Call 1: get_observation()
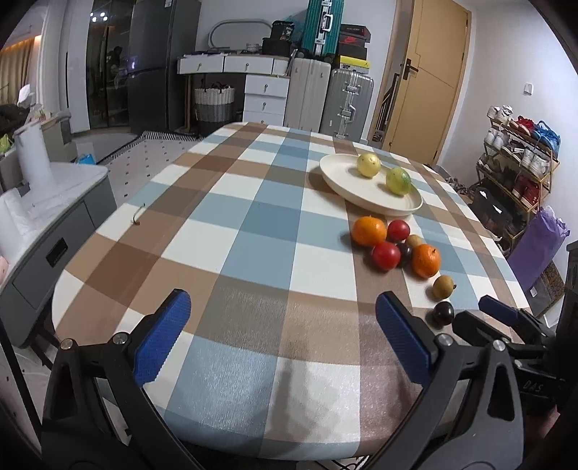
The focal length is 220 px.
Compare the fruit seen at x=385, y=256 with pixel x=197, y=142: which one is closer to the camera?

the fruit seen at x=385, y=256

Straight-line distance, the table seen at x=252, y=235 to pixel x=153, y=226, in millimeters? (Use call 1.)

approximately 120 mm

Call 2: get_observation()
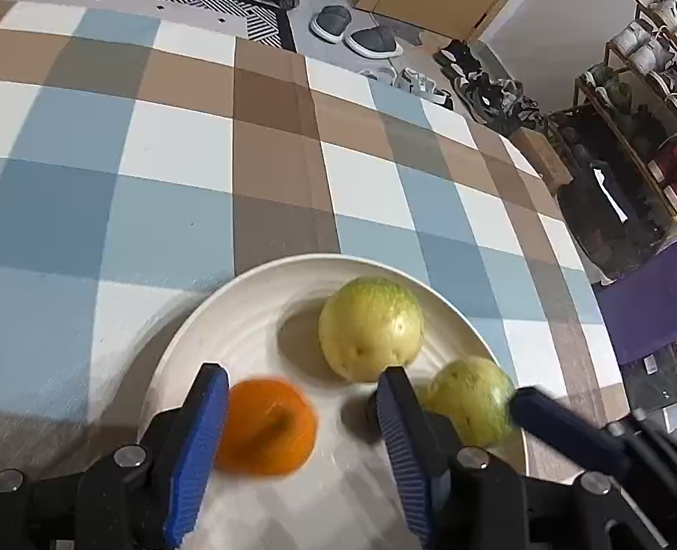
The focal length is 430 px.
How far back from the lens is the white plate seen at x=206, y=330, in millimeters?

approximately 162 mm

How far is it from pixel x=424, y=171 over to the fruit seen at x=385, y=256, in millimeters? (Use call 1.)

approximately 530 mm

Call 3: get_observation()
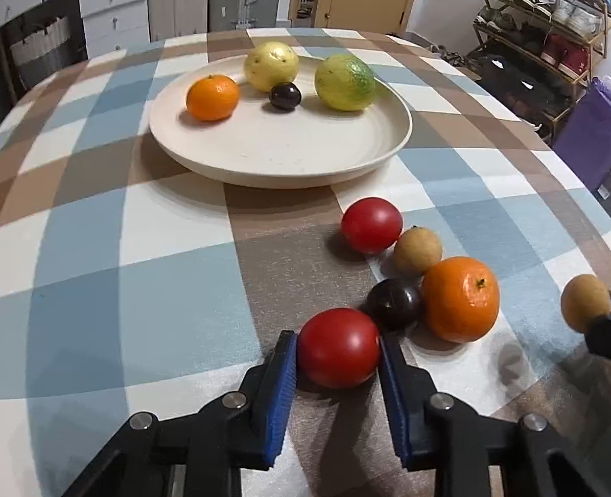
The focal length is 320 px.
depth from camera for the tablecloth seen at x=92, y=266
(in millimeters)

approximately 147 mm

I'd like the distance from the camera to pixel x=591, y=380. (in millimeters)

approximately 124 mm

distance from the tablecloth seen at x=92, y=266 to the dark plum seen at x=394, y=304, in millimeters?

approximately 160 mm

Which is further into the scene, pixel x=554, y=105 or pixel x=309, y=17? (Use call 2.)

pixel x=554, y=105

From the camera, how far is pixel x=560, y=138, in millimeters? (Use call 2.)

approximately 1462 mm

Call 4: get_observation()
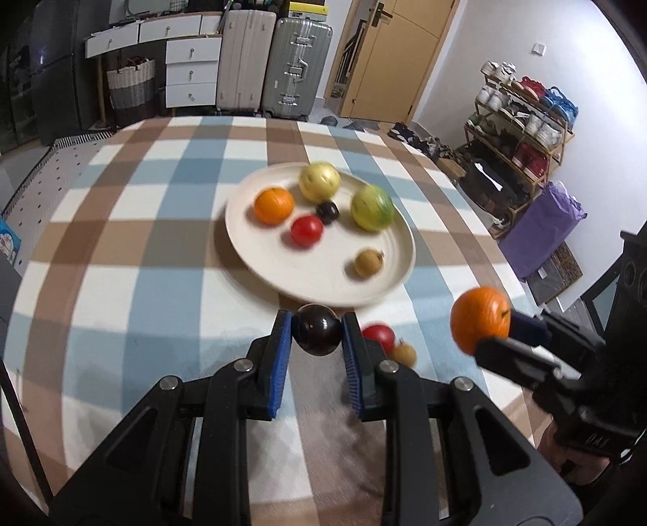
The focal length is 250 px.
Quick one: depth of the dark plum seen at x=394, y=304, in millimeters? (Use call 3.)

approximately 128 mm

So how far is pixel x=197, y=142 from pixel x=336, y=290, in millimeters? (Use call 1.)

approximately 1831 mm

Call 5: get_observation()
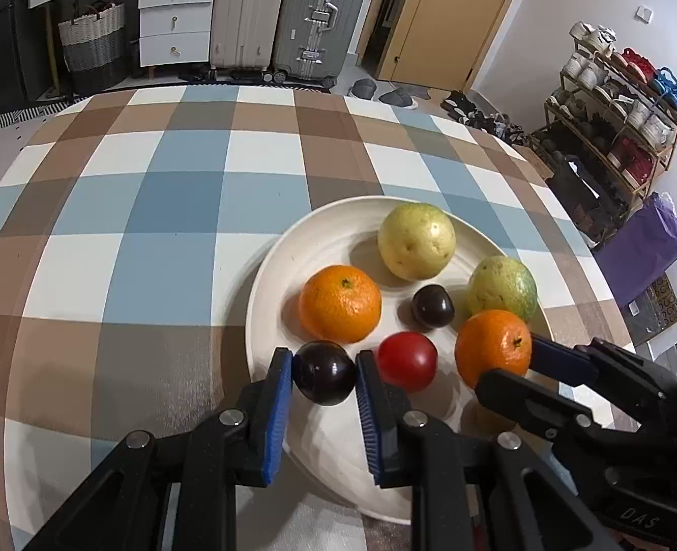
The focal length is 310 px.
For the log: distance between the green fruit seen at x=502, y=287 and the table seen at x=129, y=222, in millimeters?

approximately 240 mm

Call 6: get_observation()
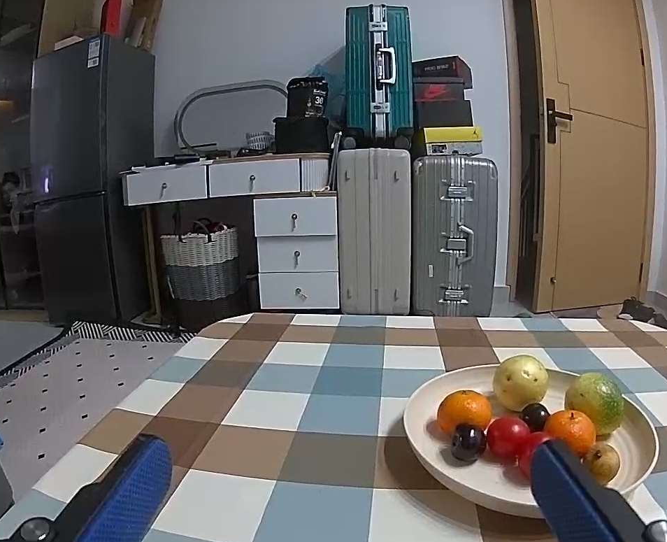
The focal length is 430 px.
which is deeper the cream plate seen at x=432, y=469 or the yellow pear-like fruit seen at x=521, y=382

the yellow pear-like fruit

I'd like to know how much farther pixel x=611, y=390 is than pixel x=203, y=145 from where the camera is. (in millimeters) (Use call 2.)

approximately 105 mm

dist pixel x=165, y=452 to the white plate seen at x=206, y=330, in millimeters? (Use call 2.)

approximately 86 mm

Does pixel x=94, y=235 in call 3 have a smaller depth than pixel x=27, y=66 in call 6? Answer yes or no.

yes

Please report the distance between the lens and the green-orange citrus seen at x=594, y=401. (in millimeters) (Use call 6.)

approximately 269 mm

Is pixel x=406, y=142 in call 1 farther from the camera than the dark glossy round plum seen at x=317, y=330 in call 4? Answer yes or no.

yes

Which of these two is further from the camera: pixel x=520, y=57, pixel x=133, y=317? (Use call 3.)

pixel x=520, y=57

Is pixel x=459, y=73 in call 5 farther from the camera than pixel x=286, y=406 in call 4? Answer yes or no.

yes

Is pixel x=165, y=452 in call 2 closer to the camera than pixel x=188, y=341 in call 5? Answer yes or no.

yes

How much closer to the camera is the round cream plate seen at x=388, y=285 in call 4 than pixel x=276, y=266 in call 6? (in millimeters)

1617 mm

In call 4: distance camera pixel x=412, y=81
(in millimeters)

approximately 1803 mm

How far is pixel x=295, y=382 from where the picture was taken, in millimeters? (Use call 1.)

approximately 131 mm

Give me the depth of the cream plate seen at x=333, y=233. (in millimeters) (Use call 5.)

approximately 194 mm

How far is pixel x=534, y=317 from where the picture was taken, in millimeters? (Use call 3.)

approximately 151 mm

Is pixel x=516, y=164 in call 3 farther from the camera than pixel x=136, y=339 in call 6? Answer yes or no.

no

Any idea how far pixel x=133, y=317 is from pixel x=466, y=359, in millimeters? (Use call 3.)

approximately 165 mm

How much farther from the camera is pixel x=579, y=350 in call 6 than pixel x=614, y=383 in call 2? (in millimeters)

111 mm

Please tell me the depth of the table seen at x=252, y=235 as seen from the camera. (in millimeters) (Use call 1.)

approximately 246 mm

